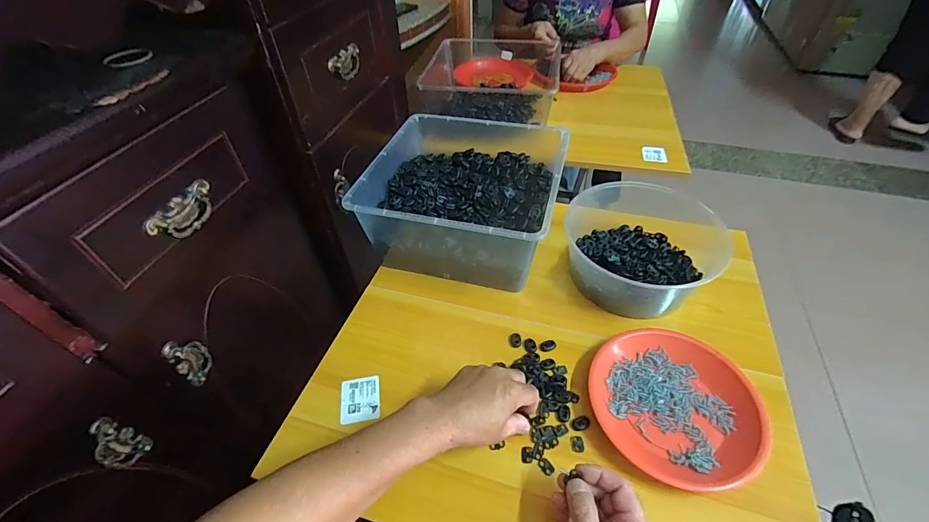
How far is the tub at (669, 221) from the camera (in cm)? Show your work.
Opposite edges: (569, 250), (734, 250)
Physical size ≈ 26.0 cm
Apparent size = 734 - 569 = 165 px
Focal length ≈ 400 px
Distance = focal length × physical size / apparent size = 400 × 26.0 / 165 = 63.0 cm
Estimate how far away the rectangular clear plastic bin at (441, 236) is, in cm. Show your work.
Opposite edges: (348, 190), (549, 230)
Physical size ≈ 35.1 cm
Apparent size = √((549 - 348)² + (230 - 190)²) = 205 px
Distance = focal length × physical size / apparent size = 400 × 35.1 / 205 = 68.5 cm
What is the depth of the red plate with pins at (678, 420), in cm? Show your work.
Opposite edges: (592, 410), (766, 410)
Physical size ≈ 20.9 cm
Apparent size = 766 - 592 = 174 px
Distance = focal length × physical size / apparent size = 400 × 20.9 / 174 = 48.0 cm
